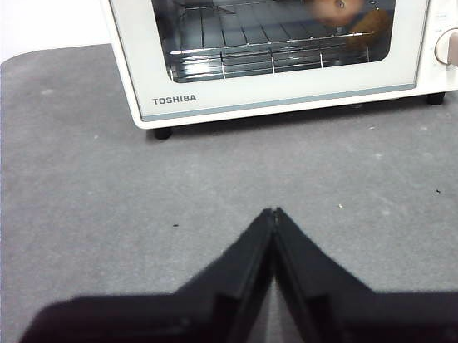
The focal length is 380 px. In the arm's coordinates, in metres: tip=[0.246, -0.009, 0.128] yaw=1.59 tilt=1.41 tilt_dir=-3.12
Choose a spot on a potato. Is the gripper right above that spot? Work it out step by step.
Potato: at (338, 1)
Spot straight below the gripper: below the picture
Offset right in the picture ≈ 0.062 m
Offset up in the picture ≈ 0.272 m
Picture right, in the arm's axes = (cos(yaw), sin(yaw)) = (cos(1.59), sin(1.59)) = (-0.019, 1.000)
Picture up, in the arm's axes = (-sin(yaw), cos(yaw)) = (-1.000, -0.019)
Move = offset right · picture right + offset up · picture up = 0.062 · (-0.019, 1.000) + 0.272 · (-1.000, -0.019) = (-0.273, 0.057) m
New position = tip + move = (0.246, -0.009) + (-0.273, 0.057) = (-0.027, 0.048) m
Distance to move = √((-0.273)² + 0.057²) = 0.279 m
Lined up (within 0.02 m)? 0.279 ≥ 0.02, so no
